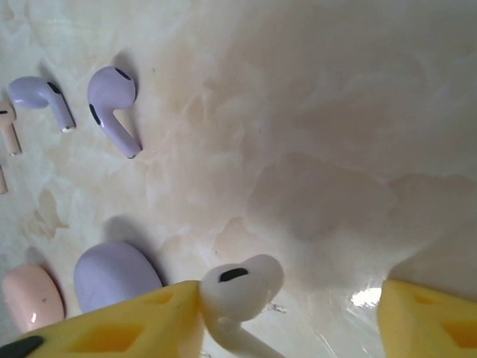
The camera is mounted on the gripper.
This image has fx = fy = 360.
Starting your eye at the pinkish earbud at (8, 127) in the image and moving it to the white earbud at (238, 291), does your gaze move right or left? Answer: right
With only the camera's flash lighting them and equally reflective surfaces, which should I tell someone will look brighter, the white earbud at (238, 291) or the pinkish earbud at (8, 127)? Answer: the white earbud
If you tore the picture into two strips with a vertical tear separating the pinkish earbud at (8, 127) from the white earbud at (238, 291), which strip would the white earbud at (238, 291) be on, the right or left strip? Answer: right
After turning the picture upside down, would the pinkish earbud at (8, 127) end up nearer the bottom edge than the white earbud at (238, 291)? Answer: yes
